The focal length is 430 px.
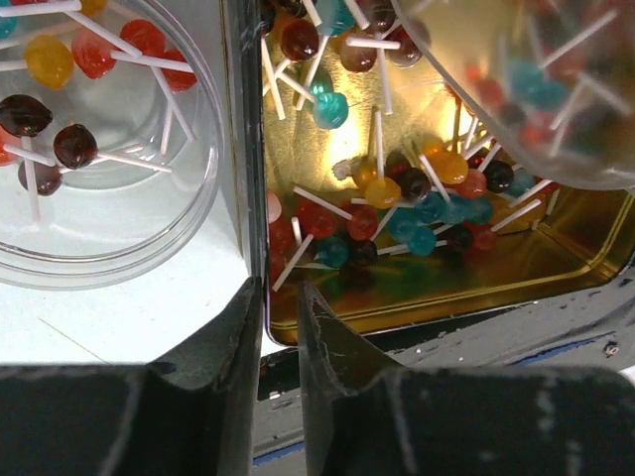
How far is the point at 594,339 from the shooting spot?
1.077 ft

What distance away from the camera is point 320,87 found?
0.552ft

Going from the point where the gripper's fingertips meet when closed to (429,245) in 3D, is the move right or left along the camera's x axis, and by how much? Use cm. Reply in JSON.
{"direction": "right", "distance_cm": 6.7}

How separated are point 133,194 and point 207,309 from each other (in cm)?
7.3

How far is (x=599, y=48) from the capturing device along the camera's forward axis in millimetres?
124

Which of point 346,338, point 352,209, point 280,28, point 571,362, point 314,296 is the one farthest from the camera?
point 571,362

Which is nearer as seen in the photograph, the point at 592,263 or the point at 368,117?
the point at 368,117

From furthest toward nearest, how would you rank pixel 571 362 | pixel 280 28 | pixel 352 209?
pixel 571 362 > pixel 352 209 > pixel 280 28

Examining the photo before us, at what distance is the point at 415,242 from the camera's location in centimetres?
20.7

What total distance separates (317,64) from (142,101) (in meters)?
0.067

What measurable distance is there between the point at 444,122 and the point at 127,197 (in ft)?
0.462

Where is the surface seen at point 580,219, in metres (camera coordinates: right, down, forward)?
(0.127, -0.009, 0.215)

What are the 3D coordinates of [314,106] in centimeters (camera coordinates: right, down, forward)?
(-0.2, -5.3, 17.1)

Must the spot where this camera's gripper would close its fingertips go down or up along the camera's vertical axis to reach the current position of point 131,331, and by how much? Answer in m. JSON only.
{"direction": "down", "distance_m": 0.029}

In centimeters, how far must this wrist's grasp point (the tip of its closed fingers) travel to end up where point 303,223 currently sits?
5.1

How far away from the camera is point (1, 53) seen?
0.432 ft

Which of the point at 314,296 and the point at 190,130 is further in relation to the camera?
the point at 190,130

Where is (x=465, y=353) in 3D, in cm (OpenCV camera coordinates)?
(10.0, 7.8, 29.6)

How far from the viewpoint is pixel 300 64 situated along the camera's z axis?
0.528 ft

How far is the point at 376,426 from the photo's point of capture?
4.0 cm

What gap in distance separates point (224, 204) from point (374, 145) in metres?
0.071

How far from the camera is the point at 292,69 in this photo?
16.1cm

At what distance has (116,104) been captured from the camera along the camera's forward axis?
152 mm

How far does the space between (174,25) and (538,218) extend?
19.4 cm

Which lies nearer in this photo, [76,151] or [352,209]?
[76,151]

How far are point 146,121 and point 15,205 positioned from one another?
62 mm

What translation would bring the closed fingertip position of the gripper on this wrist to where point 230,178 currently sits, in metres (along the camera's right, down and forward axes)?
(-0.023, -0.043, 0.032)
